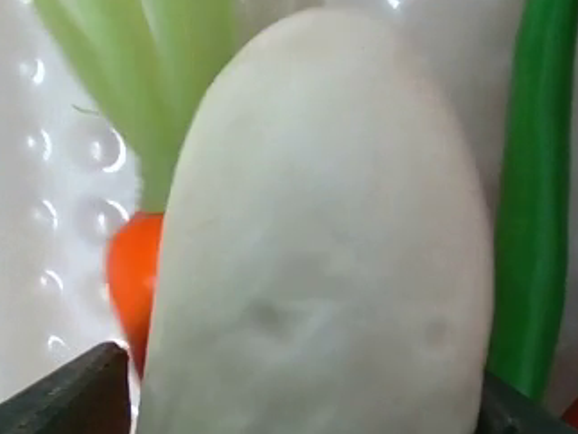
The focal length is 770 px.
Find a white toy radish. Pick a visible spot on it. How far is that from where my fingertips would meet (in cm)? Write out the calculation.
Where the fingertips would meet: pixel (282, 365), depth ≈ 14.9 cm
White toy radish: pixel (297, 384), depth ≈ 10.3 cm
Forward = object depth − fingertip depth = 10.3 − 14.9 = -4.6 cm
Right of the fingertips ≈ 0.4 cm
Down from the fingertips ≈ -0.3 cm
Total distance = √(forward² + right² + down²) = √((-4.6)² + 0.4² + (-0.3)²) = 4.6 cm
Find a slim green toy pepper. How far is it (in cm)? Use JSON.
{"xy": [548, 79], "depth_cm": 14.3}
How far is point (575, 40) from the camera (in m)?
0.142
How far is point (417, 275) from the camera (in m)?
0.108
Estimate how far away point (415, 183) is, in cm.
10.9
